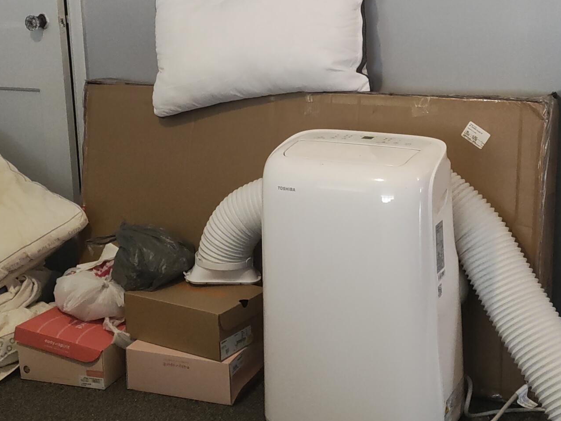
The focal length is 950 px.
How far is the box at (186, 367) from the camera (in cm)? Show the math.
Endpoints: (126, 366), (263, 367)
True size ≈ 35.8 cm
Apparent size = √((263 - 126)² + (367 - 366)²) = 137 px
Depth = focal length × true size / apparent size = 950 × 35.8 / 137 = 248.2 cm
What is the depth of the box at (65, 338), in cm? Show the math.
Endpoints: (28, 319), (126, 347)
True size ≈ 28.0 cm
Apparent size = √((126 - 28)² + (347 - 319)²) = 102 px
Depth = focal length × true size / apparent size = 950 × 28.0 / 102 = 260.8 cm
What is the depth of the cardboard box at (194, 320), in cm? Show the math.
Endpoints: (125, 315), (263, 320)
True size ≈ 36.6 cm
Apparent size = √((263 - 125)² + (320 - 315)²) = 138 px
Depth = focal length × true size / apparent size = 950 × 36.6 / 138 = 252.0 cm
